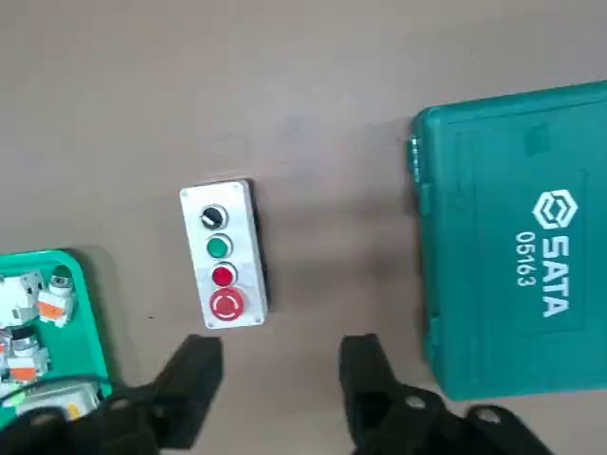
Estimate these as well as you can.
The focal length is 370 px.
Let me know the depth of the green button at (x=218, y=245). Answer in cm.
Its depth is about 40.4 centimetres.
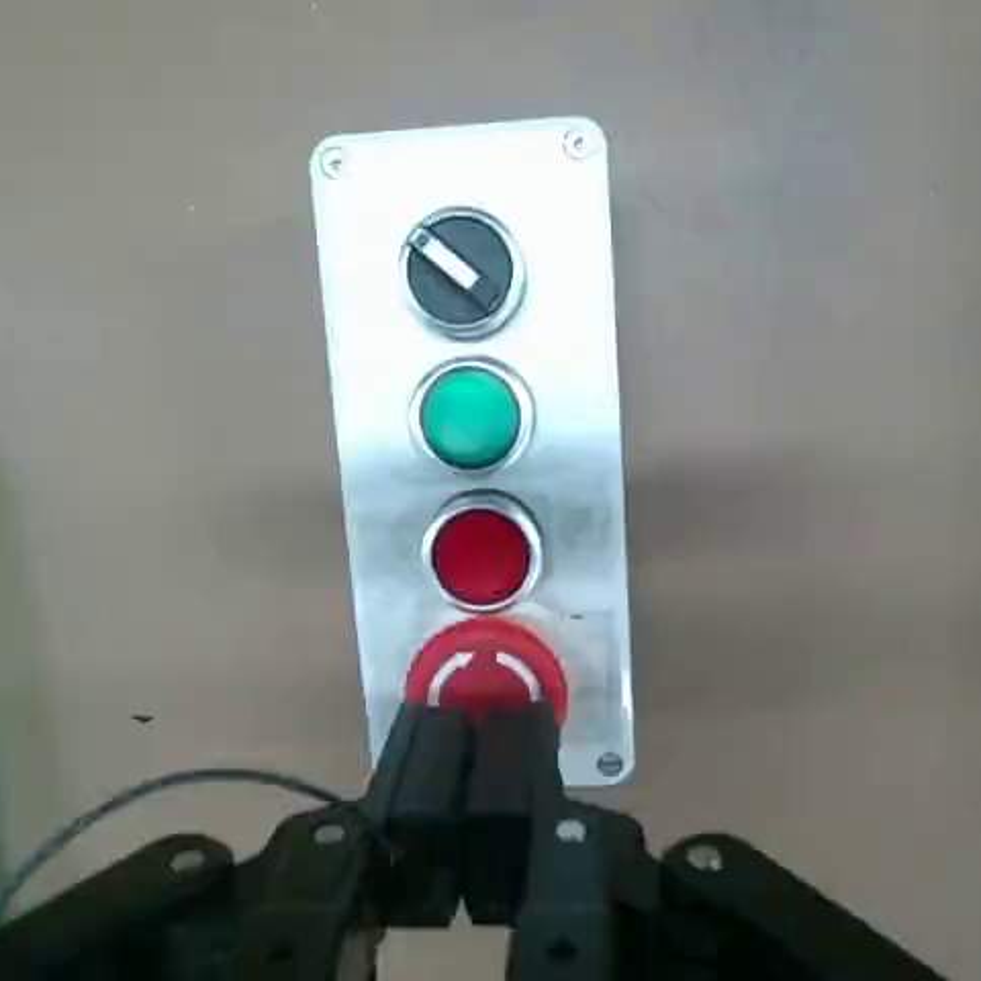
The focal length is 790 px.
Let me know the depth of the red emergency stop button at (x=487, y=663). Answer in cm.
Its depth is about 18.5 centimetres.
